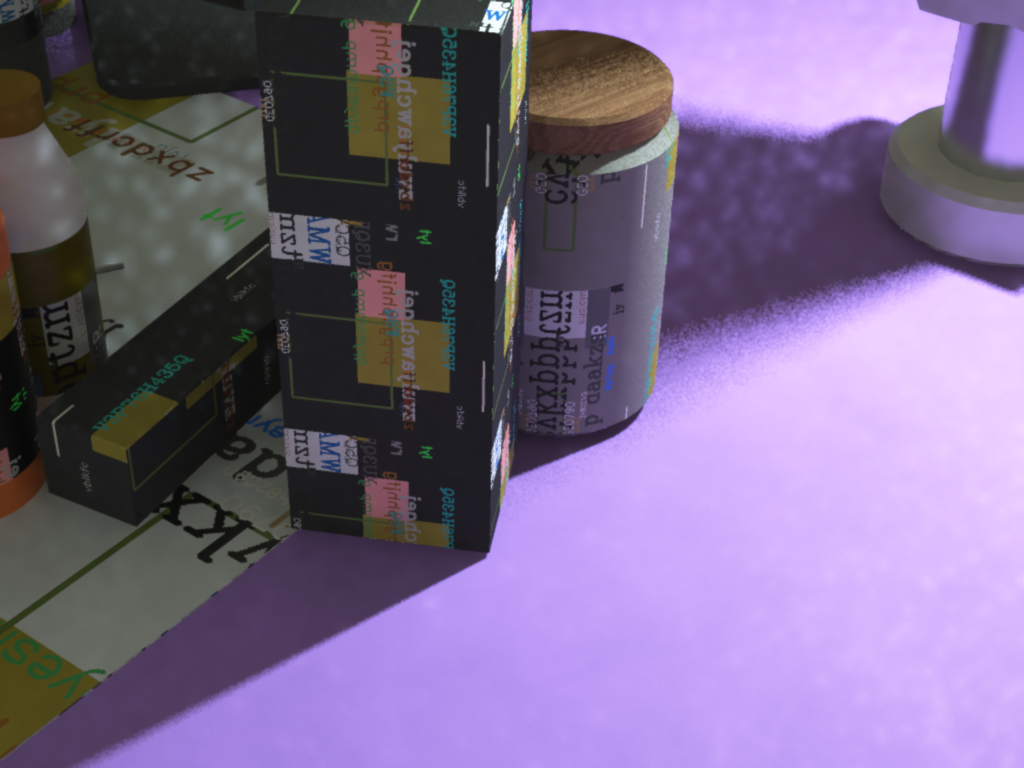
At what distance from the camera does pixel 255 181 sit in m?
0.84

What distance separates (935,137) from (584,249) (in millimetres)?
281

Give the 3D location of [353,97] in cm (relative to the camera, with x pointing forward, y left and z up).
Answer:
(52.1, 4.9, 8.9)

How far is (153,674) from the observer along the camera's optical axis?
22.60 inches

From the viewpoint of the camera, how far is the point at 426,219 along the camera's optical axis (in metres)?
0.54

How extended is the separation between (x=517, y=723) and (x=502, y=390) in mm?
120

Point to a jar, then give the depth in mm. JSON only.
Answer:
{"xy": [594, 230], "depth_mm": 620}

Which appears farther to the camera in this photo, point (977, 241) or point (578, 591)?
point (977, 241)

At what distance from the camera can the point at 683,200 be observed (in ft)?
2.76

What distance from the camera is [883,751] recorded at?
0.55 m

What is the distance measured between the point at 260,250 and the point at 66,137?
211 millimetres

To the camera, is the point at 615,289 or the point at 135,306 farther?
the point at 135,306

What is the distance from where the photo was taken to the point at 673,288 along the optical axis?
0.78m

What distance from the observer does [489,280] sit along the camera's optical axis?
0.55m

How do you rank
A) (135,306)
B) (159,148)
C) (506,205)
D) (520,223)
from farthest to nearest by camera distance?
1. (159,148)
2. (135,306)
3. (520,223)
4. (506,205)

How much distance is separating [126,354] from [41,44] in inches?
11.93

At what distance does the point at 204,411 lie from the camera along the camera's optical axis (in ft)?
2.14

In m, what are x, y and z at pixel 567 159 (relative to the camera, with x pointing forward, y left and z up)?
(0.605, -0.020, 0.081)
